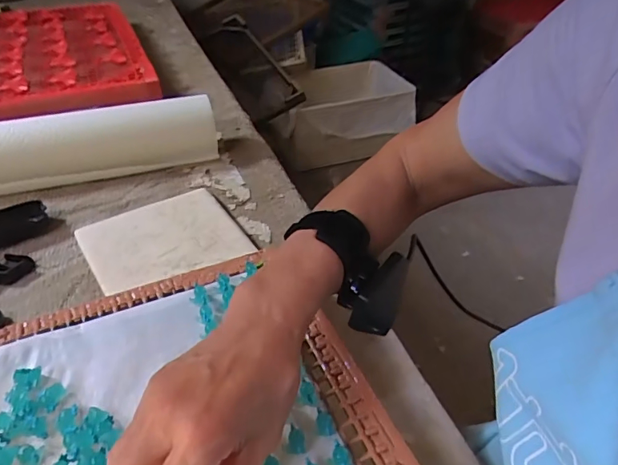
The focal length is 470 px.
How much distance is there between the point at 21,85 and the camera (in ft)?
2.450

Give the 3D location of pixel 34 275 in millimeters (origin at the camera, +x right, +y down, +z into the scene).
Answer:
(-307, 48, 524)

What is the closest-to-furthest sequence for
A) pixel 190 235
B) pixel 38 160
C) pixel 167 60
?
1. pixel 190 235
2. pixel 38 160
3. pixel 167 60

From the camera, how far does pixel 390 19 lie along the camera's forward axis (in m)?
2.082

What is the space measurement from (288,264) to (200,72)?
769 mm

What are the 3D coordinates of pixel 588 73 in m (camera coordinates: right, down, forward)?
(0.142, -0.081, 0.238)

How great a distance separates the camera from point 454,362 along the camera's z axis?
1310mm

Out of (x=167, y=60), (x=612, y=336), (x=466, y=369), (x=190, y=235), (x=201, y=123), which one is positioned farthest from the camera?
(x=466, y=369)

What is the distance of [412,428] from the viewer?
380mm

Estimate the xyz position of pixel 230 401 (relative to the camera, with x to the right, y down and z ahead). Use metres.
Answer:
(-0.041, 0.089, 0.246)

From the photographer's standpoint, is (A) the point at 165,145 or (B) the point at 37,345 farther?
(A) the point at 165,145

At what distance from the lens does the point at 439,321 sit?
1.373 meters

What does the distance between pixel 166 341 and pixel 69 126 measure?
39.3 centimetres

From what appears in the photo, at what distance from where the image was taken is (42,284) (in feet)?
1.675

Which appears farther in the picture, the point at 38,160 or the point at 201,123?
the point at 201,123

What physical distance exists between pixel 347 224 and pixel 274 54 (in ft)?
5.772

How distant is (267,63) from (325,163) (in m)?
0.463

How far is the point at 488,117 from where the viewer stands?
311mm

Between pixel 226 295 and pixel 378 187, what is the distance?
0.518ft

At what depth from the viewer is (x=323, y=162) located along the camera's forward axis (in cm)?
194.7

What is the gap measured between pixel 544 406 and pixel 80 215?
559 millimetres

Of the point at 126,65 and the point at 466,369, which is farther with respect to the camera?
the point at 466,369

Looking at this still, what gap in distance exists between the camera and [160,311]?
40.2 centimetres
